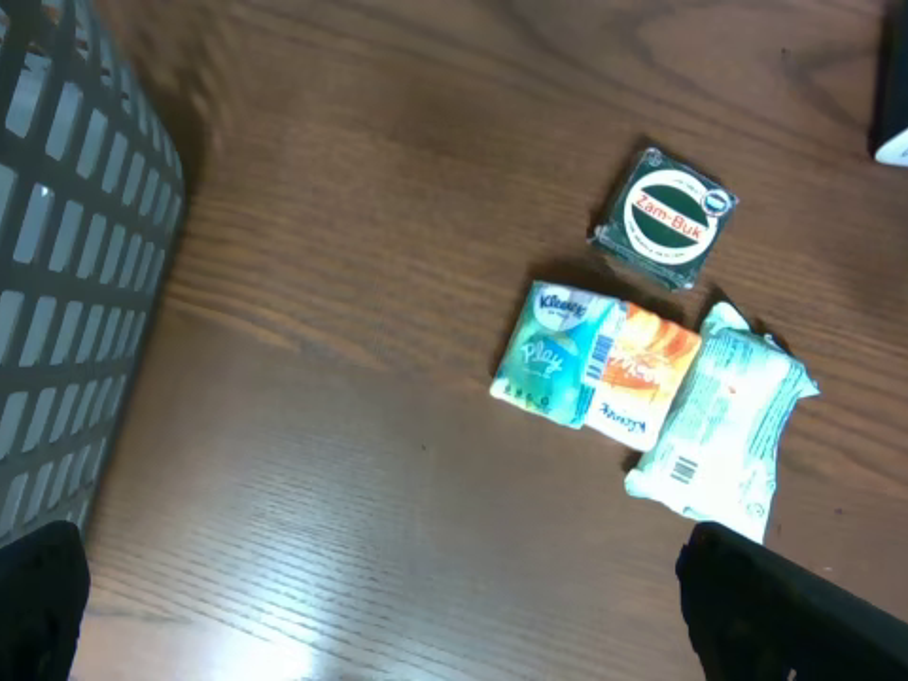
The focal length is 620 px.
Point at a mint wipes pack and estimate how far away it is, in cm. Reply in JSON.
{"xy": [568, 324], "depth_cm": 34.2}
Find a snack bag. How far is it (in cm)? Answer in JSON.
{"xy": [706, 471], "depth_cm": 34.8}
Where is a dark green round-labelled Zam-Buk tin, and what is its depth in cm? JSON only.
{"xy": [672, 207], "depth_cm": 36.0}
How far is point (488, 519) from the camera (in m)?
0.377
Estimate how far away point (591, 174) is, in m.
0.385
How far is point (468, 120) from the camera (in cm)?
38.7
